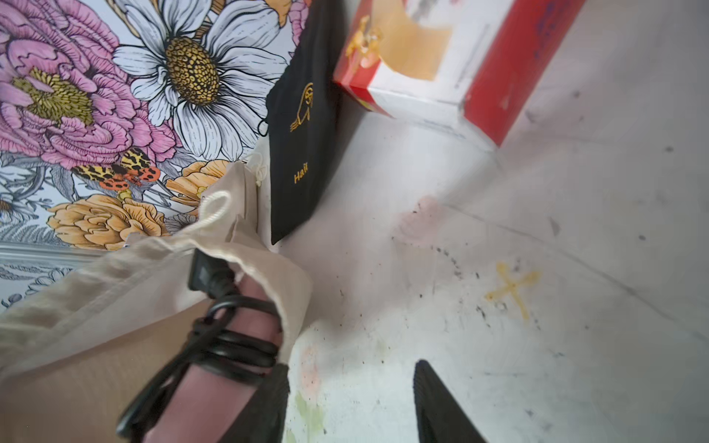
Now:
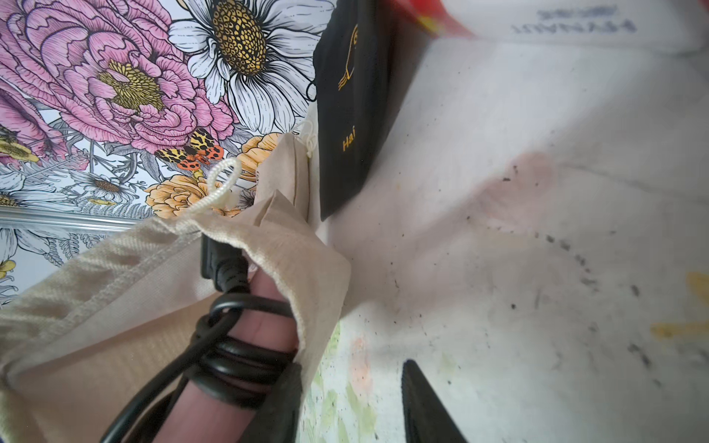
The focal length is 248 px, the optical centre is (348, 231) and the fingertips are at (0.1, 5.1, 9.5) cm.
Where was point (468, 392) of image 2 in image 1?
[396, 365]
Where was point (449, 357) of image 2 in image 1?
[382, 342]
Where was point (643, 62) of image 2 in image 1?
[475, 152]
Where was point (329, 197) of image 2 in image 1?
[280, 223]
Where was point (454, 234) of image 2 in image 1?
[383, 250]
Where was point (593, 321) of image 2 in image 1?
[460, 297]
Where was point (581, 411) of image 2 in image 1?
[457, 354]
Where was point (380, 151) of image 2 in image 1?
[328, 186]
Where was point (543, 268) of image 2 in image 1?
[436, 268]
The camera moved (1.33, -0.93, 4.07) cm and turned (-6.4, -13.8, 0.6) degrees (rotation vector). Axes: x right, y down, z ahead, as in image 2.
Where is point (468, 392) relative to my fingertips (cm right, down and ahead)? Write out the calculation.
Match in image 1: (396, 365)
Lens distortion: small
Without the rotation = (396, 365) rotated by (6.4, 13.8, -0.6) degrees = (459, 339)
Disparity in y = 339 − 392 = -53 px
Pixels from centre = 339 − 231 = 108 px
Depth = (focal length × move down − pixels from centre × move ahead) / disparity = (248 × (-0.93) − 108 × 4.07) / (-53) = (-230.64 − 439.56) / (-53) = -670.2 / (-53) = 12.6 cm
Right of the camera ≈ 6.2 cm
Down from the camera ≈ 7.6 cm
Offset = (right, down, depth) − fingertips = (6.2, 7.6, 12.6) − (0.1, 5.1, 9.5) = (6.1, 2.5, 3.1) cm
If I closed now, would that point be between the fingertips? no
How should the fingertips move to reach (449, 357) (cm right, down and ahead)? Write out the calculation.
Match in image 1: (382, 342)
Lens distortion: small
Without the rotation = (382, 342) rotated by (6.4, 13.8, -0.6) degrees = (444, 315)
Disparity in y = 315 − 357 = -42 px
Pixels from centre = 315 − 231 = 84 px
Depth = (focal length × move down − pixels from centre × move ahead) / disparity = (248 × (-0.93) − 84 × 4.07) / (-42) = (-230.64 − 341.88) / (-42) = -572.52 / (-42) = 13.6 cm
Right of the camera ≈ 5.6 cm
Down from the camera ≈ 6.4 cm
Offset = (right, down, depth) − fingertips = (5.6, 6.4, 13.6) − (0.1, 5.1, 9.5) = (5.5, 1.3, 4.1) cm
If I closed now, would that point be between the fingertips? no
